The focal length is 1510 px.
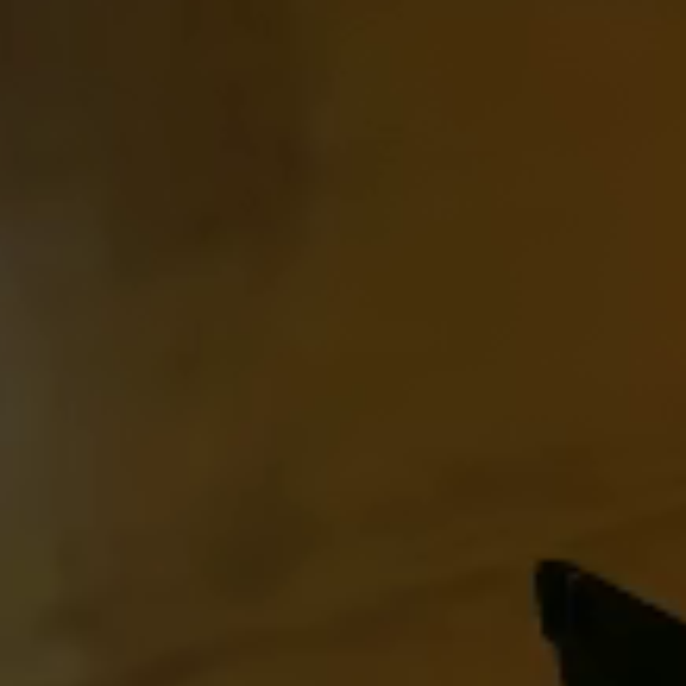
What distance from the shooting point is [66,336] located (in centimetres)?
21.6

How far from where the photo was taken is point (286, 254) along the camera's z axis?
0.754ft

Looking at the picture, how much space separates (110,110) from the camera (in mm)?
211

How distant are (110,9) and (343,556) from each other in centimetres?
9.6

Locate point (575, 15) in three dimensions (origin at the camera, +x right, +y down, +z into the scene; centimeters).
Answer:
(3.6, -5.1, 24.3)

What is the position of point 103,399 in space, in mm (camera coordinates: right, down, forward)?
(-35, 8, 222)

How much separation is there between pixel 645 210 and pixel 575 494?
0.050 metres

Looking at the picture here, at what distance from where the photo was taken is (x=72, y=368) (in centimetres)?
21.8

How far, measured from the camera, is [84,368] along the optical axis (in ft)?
0.719

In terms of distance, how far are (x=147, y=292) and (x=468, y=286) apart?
0.055 metres

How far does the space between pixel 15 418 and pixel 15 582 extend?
0.026m

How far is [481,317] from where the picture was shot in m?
0.249

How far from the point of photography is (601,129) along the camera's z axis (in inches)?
9.84

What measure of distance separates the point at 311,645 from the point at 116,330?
0.065 metres

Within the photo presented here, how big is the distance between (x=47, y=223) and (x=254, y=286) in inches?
1.36

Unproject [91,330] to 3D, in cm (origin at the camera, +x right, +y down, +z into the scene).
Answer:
(-3.7, -0.2, 21.8)

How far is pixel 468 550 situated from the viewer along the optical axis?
259 millimetres

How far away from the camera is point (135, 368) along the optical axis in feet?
0.731
